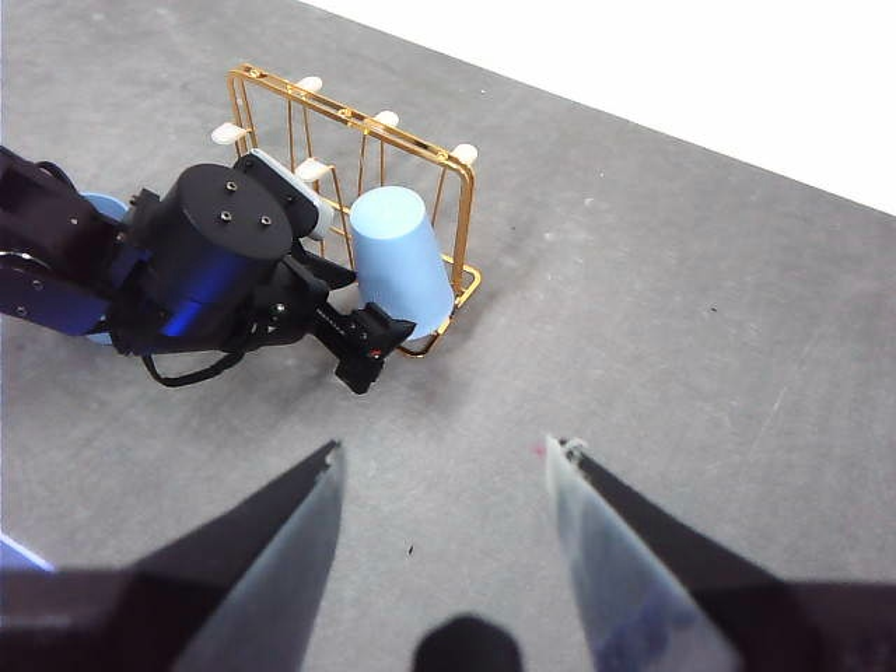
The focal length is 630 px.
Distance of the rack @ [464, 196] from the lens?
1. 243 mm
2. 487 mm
2. 487 mm
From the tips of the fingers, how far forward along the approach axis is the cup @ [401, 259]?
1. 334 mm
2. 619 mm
1. 334 mm
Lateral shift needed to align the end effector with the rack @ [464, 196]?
Right 5 mm.
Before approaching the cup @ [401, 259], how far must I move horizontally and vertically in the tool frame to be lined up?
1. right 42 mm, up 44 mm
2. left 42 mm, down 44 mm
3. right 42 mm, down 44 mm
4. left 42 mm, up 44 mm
2. left 42 mm, down 44 mm
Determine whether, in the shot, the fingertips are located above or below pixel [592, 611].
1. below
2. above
2. above
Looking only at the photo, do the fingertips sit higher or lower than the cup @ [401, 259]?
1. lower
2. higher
1. lower
